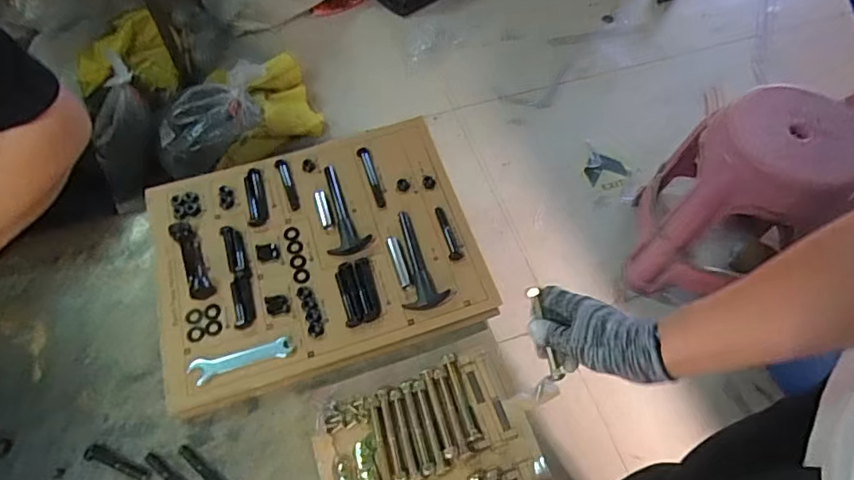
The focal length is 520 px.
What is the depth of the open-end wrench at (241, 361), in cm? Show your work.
Opposite edges: (187, 373), (290, 338)
Physical span across the line of sight: about 12.2 cm
Apparent span = sqrt((290 - 187)^2 + (373 - 338)^2) = 109 px
Distance from the camera = focal length * physical span / apparent span = 520 * 12.2 / 109 = 58.2 cm
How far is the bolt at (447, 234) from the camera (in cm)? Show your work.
Opposite edges: (441, 207), (458, 261)
Physical span across the line of sight: about 7.0 cm
Apparent span = sqrt((458 - 441)^2 + (261 - 207)^2) = 57 px
Distance from the camera = focal length * physical span / apparent span = 520 * 7.0 / 57 = 63.9 cm
